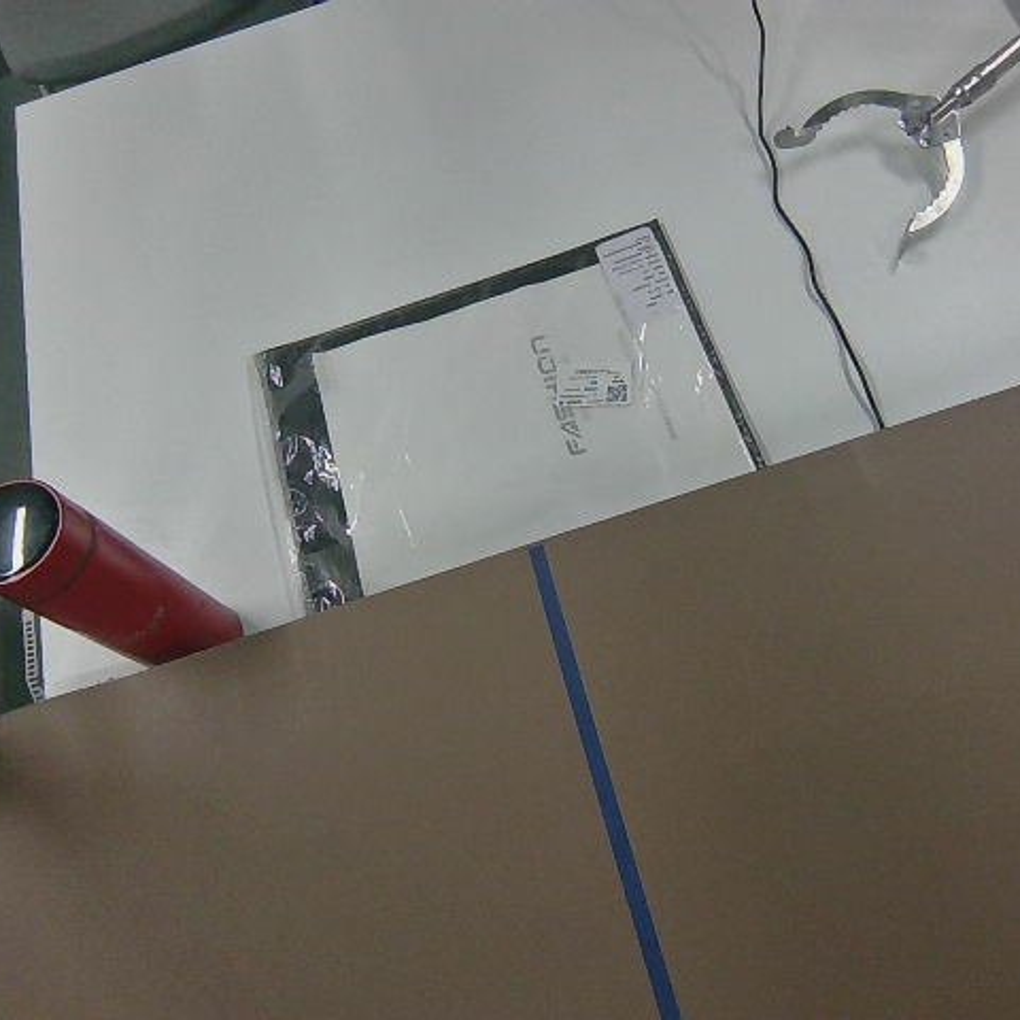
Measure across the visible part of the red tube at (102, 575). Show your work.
True size ~ 5.9 cm
Edges: (66, 628), (126, 541)
Apparent size = sqrt((126 - 66)**2 + (628 - 541)**2) = 106 px
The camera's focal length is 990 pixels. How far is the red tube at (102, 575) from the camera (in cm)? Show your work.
Distance from the camera = focal length * true size / apparent size = 990 * 5.9 / 106 = 55.1 cm
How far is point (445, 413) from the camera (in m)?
0.787
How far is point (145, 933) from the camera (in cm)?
55.7
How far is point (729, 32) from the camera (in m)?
0.916
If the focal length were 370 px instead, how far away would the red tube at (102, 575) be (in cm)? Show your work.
Distance from the camera = focal length * true size / apparent size = 370 * 5.9 / 106 = 20.6 cm
